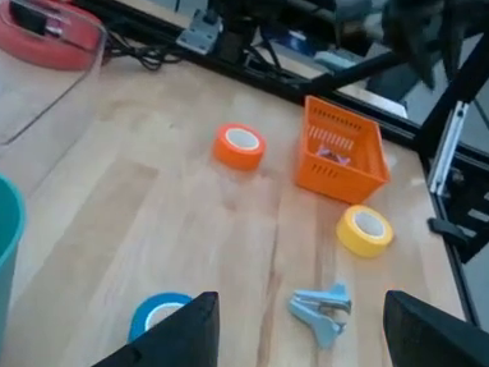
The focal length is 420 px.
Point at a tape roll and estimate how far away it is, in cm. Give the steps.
Pixel: (363, 229)
Endpoints: (342, 215), (385, 247)
Apparent size = sqrt((385 - 342)**2 + (247 - 215)**2) = 54 px
Physical size ~ 5.9 cm
Depth = focal length * physical size / apparent size = 420 * 5.9 / 54 = 45.9 cm
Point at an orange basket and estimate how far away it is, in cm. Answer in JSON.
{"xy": [342, 171], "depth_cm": 48.8}
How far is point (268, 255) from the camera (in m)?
0.418
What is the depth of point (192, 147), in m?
0.497
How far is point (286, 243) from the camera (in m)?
0.438
